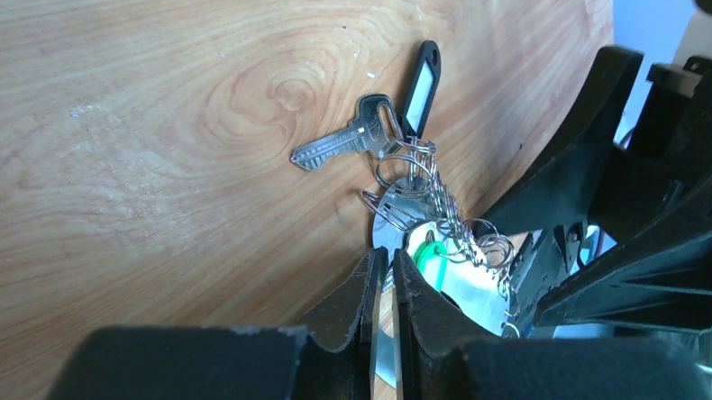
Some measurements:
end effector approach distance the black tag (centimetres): 6.9
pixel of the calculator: Calculator not visible.
